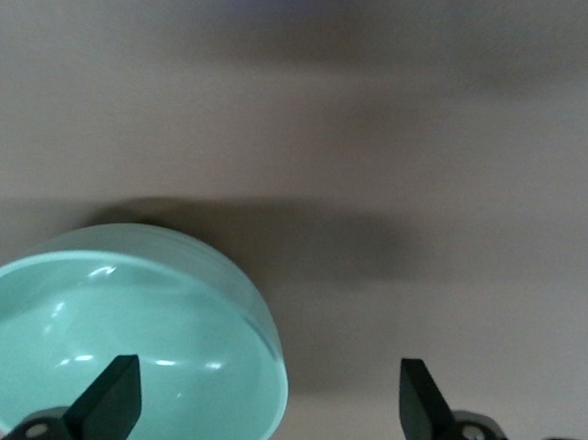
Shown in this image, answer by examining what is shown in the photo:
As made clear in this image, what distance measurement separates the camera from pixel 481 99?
6.90 inches

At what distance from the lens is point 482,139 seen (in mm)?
184

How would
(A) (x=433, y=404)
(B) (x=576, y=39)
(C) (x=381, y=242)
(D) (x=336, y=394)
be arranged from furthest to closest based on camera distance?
(D) (x=336, y=394)
(C) (x=381, y=242)
(B) (x=576, y=39)
(A) (x=433, y=404)

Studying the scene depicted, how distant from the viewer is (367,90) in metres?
0.175

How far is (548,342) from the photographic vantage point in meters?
0.243

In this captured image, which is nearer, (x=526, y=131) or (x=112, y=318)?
(x=526, y=131)

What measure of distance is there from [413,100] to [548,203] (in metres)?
0.082

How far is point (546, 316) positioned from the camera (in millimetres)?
233

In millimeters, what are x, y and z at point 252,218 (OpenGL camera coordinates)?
(-19, 1, -208)

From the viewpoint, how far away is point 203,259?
0.176m

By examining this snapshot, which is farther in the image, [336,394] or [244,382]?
[336,394]

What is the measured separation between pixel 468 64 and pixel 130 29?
131 mm

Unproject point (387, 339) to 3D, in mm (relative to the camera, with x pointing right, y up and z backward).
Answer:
(52, -66, -245)

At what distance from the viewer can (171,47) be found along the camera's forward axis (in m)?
0.169

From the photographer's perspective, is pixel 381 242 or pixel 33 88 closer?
pixel 33 88

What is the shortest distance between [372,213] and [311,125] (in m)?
0.051

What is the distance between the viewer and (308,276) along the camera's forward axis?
224 mm

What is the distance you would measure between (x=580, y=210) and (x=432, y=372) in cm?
12.2

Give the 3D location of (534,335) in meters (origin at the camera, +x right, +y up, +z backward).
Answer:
(0.133, -0.064, -0.241)

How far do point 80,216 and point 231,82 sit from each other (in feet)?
0.324

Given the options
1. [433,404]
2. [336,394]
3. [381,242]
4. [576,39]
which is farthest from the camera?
[336,394]

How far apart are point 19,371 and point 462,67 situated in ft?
0.771

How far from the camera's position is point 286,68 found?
0.172 metres
